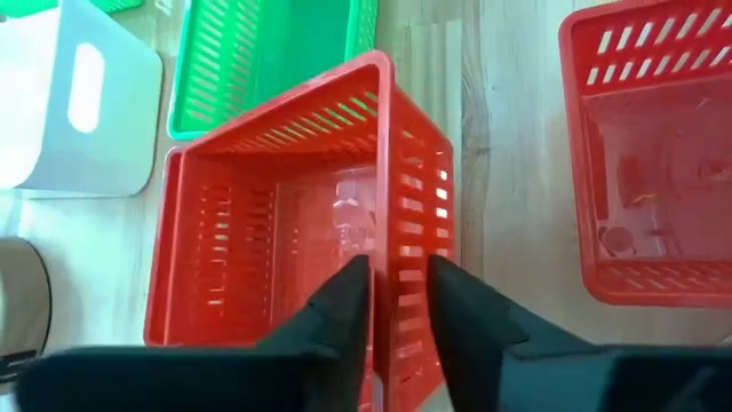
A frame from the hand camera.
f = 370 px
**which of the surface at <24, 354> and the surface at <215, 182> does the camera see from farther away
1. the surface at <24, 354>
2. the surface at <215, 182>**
1.

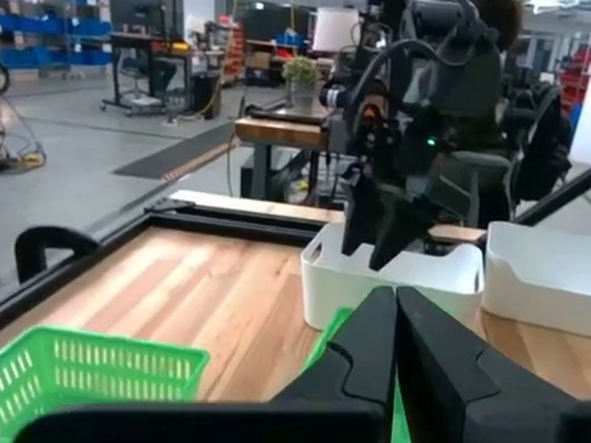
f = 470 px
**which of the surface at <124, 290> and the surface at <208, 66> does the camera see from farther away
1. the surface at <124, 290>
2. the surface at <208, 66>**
2.

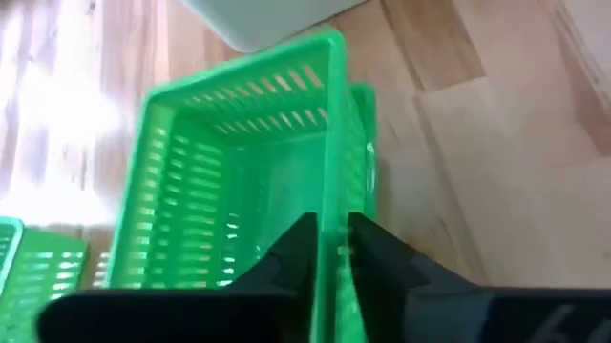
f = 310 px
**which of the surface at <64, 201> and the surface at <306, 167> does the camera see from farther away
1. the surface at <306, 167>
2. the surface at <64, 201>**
2.

